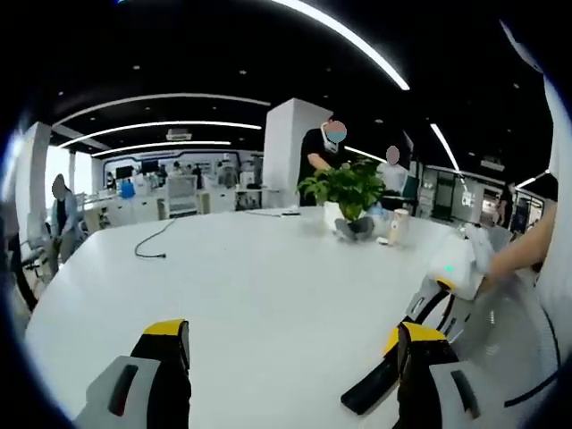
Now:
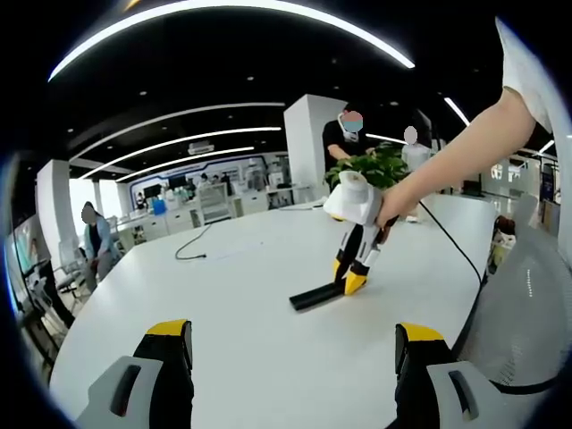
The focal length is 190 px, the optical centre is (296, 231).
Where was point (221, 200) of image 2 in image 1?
[189, 192]
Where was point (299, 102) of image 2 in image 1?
[285, 104]
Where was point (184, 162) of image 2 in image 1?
[160, 146]
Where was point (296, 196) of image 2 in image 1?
[264, 199]
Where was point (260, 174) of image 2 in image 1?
[232, 171]
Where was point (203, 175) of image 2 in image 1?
[175, 163]
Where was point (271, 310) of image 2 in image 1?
[234, 330]
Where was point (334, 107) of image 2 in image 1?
[319, 115]
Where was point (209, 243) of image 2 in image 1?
[172, 240]
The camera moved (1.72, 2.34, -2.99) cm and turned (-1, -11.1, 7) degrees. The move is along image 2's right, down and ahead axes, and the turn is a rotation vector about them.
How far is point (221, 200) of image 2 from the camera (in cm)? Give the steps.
In image 1: (189, 192)
Lens distortion: too large to triangulate
Depth ≈ 250.5 cm
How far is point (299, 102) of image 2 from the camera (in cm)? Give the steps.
In image 1: (285, 104)
Lens distortion: too large to triangulate
Depth ≈ 302.8 cm
